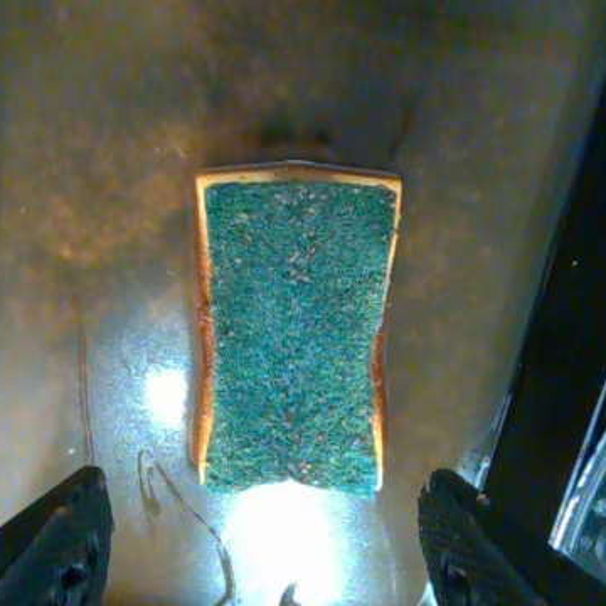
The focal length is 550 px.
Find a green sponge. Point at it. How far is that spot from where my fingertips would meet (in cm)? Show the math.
Where the fingertips would meet: at (259, 497), depth ≈ 9.5 cm
Green sponge: at (295, 334), depth ≈ 13.9 cm
Forward = object depth - fingertip depth = 13.9 - 9.5 = 4.4 cm
Right of the fingertips ≈ 0.9 cm
Down from the fingertips ≈ -2.6 cm
Straight-line distance = sqrt(forward^2 + right^2 + down^2) = sqrt(4.4^2 + 0.9^2 + (-2.6)^2) = 5.2 cm
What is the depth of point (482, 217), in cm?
16.1
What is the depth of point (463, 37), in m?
0.15
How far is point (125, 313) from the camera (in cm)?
17.1
